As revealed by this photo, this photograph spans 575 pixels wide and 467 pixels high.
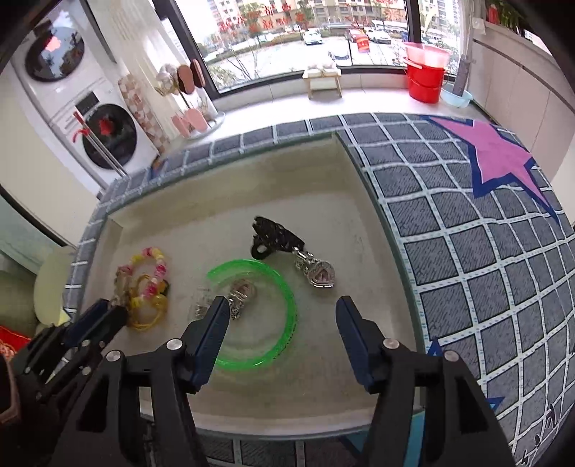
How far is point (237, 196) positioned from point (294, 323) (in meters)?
0.129

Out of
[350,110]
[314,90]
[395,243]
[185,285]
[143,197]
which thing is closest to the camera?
[395,243]

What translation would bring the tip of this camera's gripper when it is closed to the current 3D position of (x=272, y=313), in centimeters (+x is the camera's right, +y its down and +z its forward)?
(-0.7, 0.9, 1.3)

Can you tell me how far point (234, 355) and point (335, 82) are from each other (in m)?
1.747

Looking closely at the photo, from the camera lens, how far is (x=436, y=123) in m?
0.200

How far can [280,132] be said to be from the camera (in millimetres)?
248

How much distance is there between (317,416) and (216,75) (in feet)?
6.814

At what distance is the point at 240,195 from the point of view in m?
0.201

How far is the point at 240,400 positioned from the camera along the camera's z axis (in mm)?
117

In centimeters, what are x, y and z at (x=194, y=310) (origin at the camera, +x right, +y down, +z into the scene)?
(-6.7, 5.0, 15.6)

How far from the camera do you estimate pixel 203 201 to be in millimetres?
208

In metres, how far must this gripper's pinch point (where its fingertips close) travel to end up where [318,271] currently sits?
0.034

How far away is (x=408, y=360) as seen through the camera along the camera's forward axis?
6.3cm

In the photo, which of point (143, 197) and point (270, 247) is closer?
point (270, 247)

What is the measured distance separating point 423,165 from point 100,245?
1.219 ft

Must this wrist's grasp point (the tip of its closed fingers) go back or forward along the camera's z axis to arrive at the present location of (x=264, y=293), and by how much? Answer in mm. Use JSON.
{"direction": "forward", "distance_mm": 21}

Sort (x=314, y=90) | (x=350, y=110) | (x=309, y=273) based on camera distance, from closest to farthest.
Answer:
(x=309, y=273) < (x=350, y=110) < (x=314, y=90)

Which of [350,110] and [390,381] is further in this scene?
[350,110]

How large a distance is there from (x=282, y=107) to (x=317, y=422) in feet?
5.609

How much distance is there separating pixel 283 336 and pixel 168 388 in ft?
0.265

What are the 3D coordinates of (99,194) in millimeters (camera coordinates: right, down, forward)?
(-1146, -320, 1008)

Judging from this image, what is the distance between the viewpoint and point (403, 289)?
0.103 m

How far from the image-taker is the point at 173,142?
5.195 ft

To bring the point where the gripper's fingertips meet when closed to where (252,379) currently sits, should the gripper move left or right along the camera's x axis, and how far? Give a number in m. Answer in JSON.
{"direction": "left", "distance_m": 0.020}

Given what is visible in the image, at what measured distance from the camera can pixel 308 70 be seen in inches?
47.66

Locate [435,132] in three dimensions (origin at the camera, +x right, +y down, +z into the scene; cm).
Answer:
(18.6, -13.7, 19.4)

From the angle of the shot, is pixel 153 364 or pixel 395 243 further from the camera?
pixel 395 243
